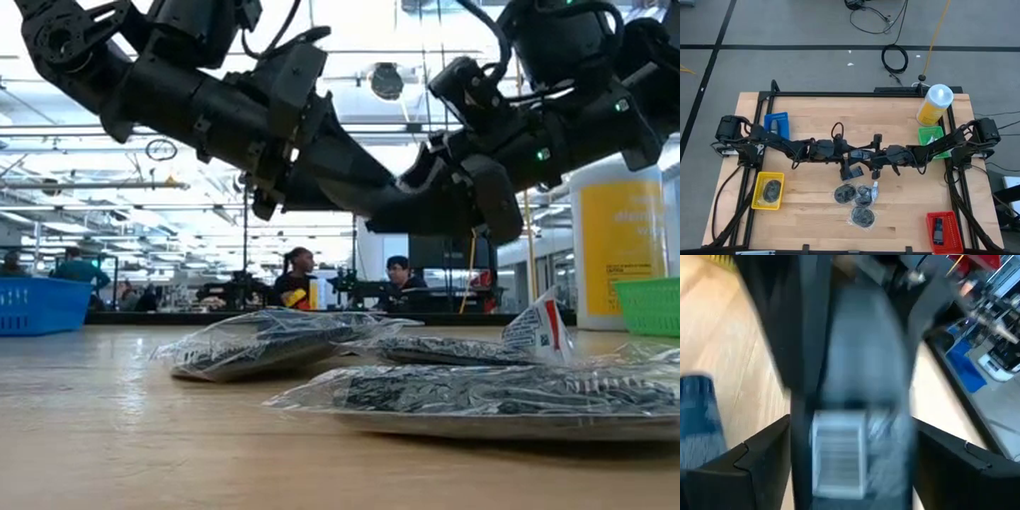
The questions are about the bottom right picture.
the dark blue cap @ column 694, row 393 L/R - left
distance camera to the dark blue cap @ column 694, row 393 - 16.8cm
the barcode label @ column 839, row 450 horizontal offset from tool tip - 0.5cm to the left
